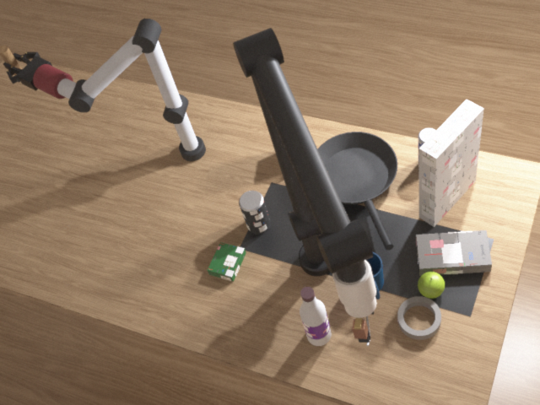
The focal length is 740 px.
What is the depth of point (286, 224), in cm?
201.0
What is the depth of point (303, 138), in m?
1.363
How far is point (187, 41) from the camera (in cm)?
374.3
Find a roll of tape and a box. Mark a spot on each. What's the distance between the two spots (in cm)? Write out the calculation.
Roll of tape: pixel (422, 303), depth: about 180.1 cm
Box: pixel (454, 252), depth: about 183.8 cm
Gap across the image: about 14.9 cm
Depth gap = 183.8 - 180.1 = 3.7 cm
Straight-line distance = sqrt(gap across the image^2 + depth gap^2) = sqrt(14.9^2 + 3.7^2) = 15.4 cm
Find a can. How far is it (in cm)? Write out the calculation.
Location: (254, 212)
Edges: (243, 216), (266, 208)
Apparent size = sqrt((266 - 243)^2 + (216 - 208)^2) = 24 px
Physical size: about 6.2 cm
Distance from the camera = focal length * physical size / apparent size = 740 * 6.2 / 24 = 191.2 cm
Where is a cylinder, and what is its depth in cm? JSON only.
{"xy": [8, 56], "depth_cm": 197.1}
